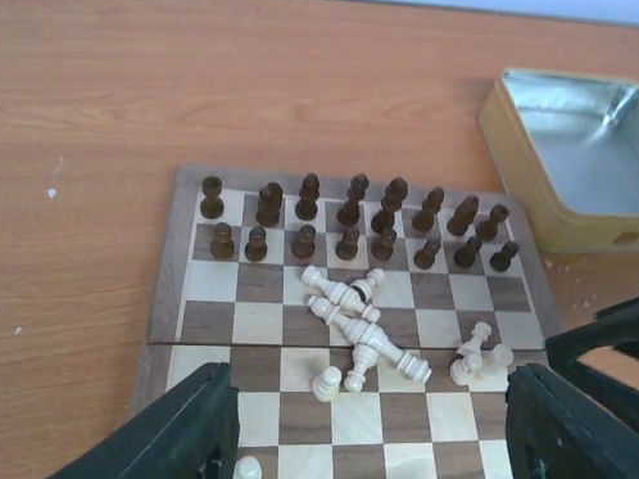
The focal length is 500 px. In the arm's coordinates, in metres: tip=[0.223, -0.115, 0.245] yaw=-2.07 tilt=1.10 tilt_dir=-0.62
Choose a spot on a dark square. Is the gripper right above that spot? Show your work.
Dark square: pixel (358, 462)
Spot straight below the gripper: below the image
Gap right in the image ≈ 0.042 m
Gap up in the image ≈ 0.031 m
Image right, in the arm's axes = (cos(yaw), sin(yaw)) = (cos(-2.07), sin(-2.07)) = (-0.479, -0.878)
Image up, in the arm's axes = (-sin(yaw), cos(yaw)) = (0.878, -0.479)
Move = gap right × image right + gap up × image up = 0.042 × (-0.479, -0.878) + 0.031 × (0.878, -0.479) = (0.007, -0.052) m
New position = tip + move = (0.223, -0.115) + (0.007, -0.052) = (0.230, -0.167) m
Length of the move = √(0.007² + (-0.052)²) = 0.052 m
Lined up (within 0.02 m)? 0.052 ≥ 0.02, so no
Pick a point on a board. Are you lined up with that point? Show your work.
Board: pixel (398, 446)
Spot straight below the gripper: below the image
Gap right in the image ≈ 0.066 m
Gap up in the image ≈ 0.042 m
Image right, in the arm's axes = (cos(yaw), sin(yaw)) = (cos(-2.07), sin(-2.07)) = (-0.479, -0.878)
Image up, in the arm's axes = (-sin(yaw), cos(yaw)) = (0.878, -0.479)
Move = gap right × image right + gap up × image up = 0.066 × (-0.479, -0.878) + 0.042 × (0.878, -0.479) = (0.005, -0.078) m
New position = tip + move = (0.223, -0.115) + (0.005, -0.078) = (0.228, -0.193) m
Length of the move = √(0.005² + (-0.078)²) = 0.078 m
Lined up (within 0.02 m)? 0.078 ≥ 0.02, so no
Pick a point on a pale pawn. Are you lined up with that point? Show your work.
Pale pawn: pixel (326, 382)
Spot straight below the gripper: below the image
Gap right in the image ≈ 0.018 m
Gap up in the image ≈ 0.068 m
Image right, in the arm's axes = (cos(yaw), sin(yaw)) = (cos(-2.07), sin(-2.07)) = (-0.479, -0.878)
Image up, in the arm's axes = (-sin(yaw), cos(yaw)) = (0.878, -0.479)
Move = gap right × image right + gap up × image up = 0.018 × (-0.479, -0.878) + 0.068 × (0.878, -0.479) = (0.051, -0.048) m
New position = tip + move = (0.223, -0.115) + (0.051, -0.048) = (0.274, -0.163) m
Length of the move = √(0.051² + (-0.048)²) = 0.070 m
Lined up (within 0.02 m)? 0.070 ≥ 0.02, so no
